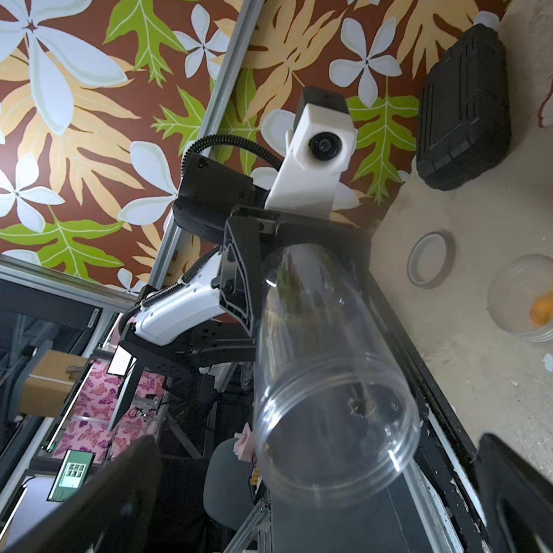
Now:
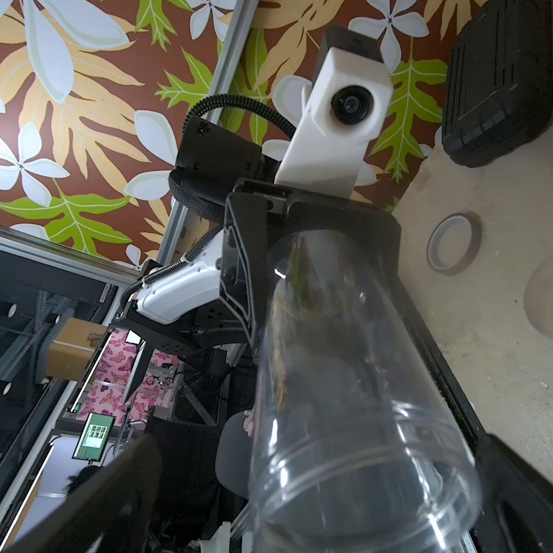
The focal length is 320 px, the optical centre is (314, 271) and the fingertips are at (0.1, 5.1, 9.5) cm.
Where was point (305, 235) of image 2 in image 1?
[291, 249]
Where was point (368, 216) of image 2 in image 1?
[343, 232]
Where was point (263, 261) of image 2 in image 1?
[257, 271]
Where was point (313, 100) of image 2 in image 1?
[295, 142]
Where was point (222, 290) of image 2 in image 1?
[222, 299]
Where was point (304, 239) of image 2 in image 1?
[290, 253]
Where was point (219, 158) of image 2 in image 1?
[216, 188]
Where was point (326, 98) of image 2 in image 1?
[304, 142]
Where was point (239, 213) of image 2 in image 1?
[236, 233]
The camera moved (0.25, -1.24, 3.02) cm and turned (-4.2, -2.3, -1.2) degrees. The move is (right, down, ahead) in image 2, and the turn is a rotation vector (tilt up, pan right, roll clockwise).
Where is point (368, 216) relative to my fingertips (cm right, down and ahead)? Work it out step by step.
Same point in image 1: (343, 232)
Lens distortion: small, but non-square pixels can throw off triangulation
Depth by eye ≈ 19.6 cm
Right of the camera ≈ 3.3 cm
Down from the camera ≈ -3.1 cm
From the fingertips = (right, down, depth) - fingertips = (3.3, -3.1, 19.6) - (0.1, 5.1, 9.5) = (3.2, -8.2, 10.1) cm
Between the fingers? no
